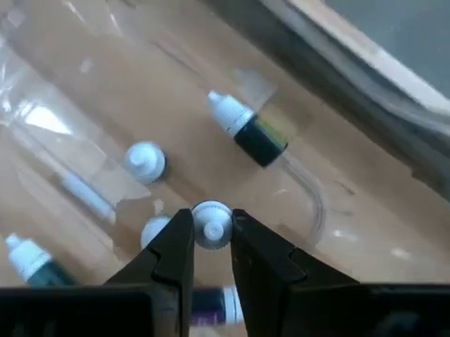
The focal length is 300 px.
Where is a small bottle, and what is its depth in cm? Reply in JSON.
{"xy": [39, 270], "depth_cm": 15.2}
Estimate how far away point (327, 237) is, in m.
0.165
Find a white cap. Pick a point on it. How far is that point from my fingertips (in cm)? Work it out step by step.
Where the fingertips would meet: pixel (213, 221), depth ≈ 10.9 cm
White cap: pixel (145, 157), depth ≈ 13.7 cm
Ahead = object depth − fingertip depth = 13.7 − 10.9 = 2.8 cm
Right of the fingertips ≈ -2.8 cm
Down from the fingertips ≈ -2.4 cm
Straight-line distance = √(ahead² + right² + down²) = √(2.8² + (-2.8)² + (-2.4)²) = 4.6 cm
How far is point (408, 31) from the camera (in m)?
0.171
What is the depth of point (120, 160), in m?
0.174
